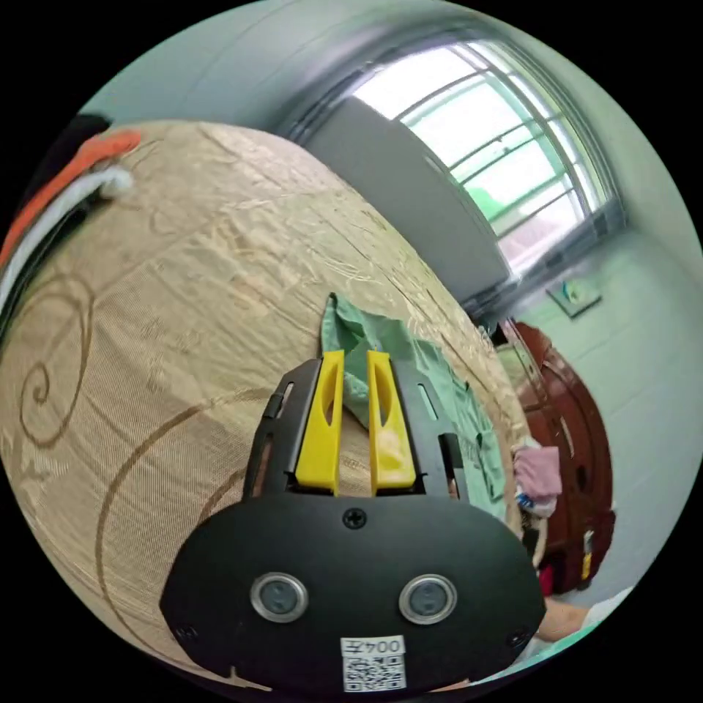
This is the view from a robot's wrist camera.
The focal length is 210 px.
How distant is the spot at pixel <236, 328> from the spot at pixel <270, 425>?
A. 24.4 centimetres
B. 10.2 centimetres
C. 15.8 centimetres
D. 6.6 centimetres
C. 15.8 centimetres

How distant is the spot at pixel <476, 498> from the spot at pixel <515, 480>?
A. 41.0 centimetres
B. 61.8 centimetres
B. 61.8 centimetres

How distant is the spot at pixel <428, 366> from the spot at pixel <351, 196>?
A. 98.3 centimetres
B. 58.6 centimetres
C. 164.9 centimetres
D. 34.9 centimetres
A. 98.3 centimetres

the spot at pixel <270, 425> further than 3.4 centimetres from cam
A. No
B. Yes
B. Yes

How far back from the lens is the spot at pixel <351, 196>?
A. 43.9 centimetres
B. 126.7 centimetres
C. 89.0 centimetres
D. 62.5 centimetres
C. 89.0 centimetres

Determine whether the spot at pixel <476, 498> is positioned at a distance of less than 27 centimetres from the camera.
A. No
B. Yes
A. No

